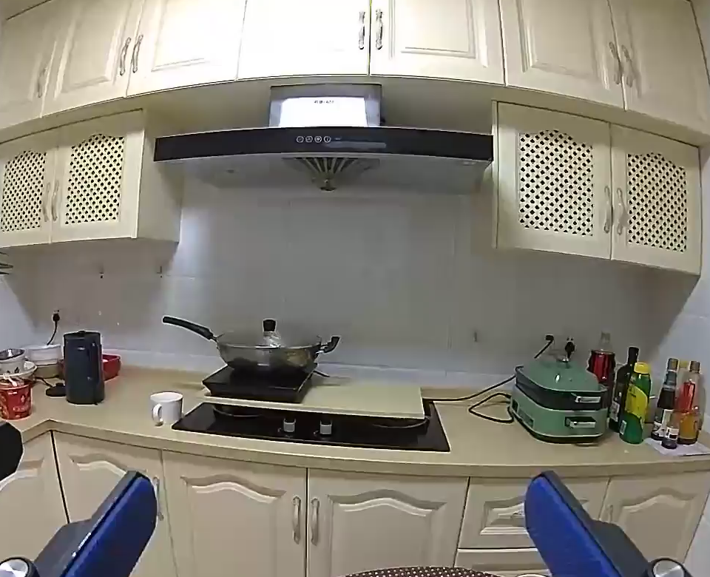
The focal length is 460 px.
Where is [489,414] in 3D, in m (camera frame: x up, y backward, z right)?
(-0.401, -1.402, 0.444)

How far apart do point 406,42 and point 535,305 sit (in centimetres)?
97.9

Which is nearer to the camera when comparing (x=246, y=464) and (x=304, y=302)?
(x=246, y=464)

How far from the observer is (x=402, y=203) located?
158.0 centimetres

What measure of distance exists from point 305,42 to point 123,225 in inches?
31.05

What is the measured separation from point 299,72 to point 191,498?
3.908 feet

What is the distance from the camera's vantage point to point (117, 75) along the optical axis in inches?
47.31

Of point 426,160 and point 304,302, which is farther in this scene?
point 304,302

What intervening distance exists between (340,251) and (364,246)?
8.5 centimetres

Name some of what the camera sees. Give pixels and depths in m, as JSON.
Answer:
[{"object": "black hot plate", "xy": [259, 385], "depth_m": 1.227}, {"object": "white mug", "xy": [165, 408], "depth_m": 1.150}, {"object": "wok", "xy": [276, 349], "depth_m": 1.255}]

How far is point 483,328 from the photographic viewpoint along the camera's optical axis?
1.563 meters

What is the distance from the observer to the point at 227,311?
1.637 metres

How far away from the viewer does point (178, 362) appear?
167.0 cm

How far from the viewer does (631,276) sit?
1503 mm

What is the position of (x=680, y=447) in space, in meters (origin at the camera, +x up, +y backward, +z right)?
(-0.435, -1.048, 0.985)

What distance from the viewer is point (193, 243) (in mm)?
1638

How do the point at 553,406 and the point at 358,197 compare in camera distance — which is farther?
the point at 358,197

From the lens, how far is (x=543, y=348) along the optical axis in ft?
5.007
